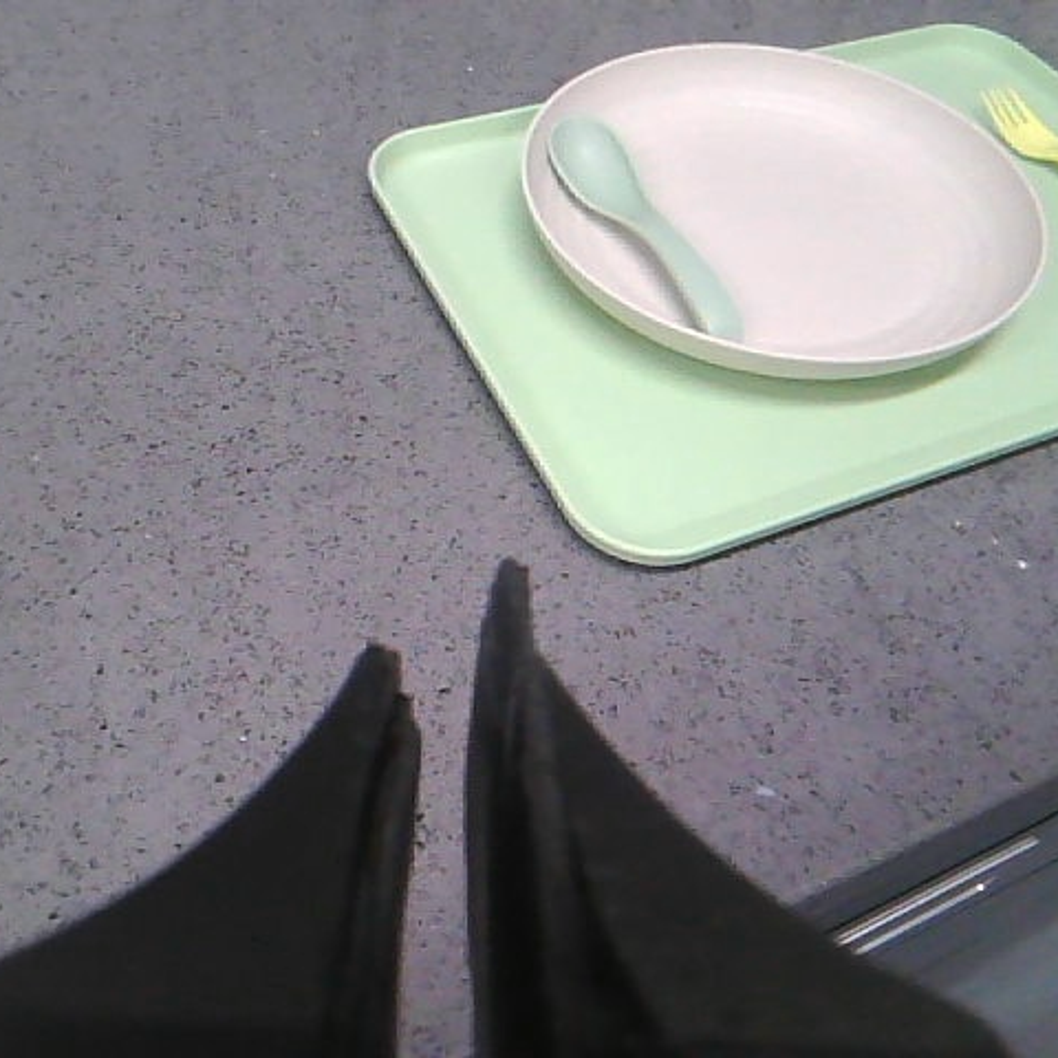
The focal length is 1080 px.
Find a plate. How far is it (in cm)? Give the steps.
Position in the image: (871, 232)
Endpoints: (522, 175), (1046, 250)
Apparent size = √((1046 - 522)² + (250 - 175)²) = 529 px
Real size ≈ 22.1 cm
Depth = focal length × real size / apparent size = 1080 × 22.1 / 529 = 45.1 cm
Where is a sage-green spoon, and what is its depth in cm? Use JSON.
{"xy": [591, 166], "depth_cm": 49.5}
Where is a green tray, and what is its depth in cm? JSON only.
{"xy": [671, 457], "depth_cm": 40.8}
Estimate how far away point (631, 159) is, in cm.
52.3
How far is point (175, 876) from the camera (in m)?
0.073
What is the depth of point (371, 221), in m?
0.494
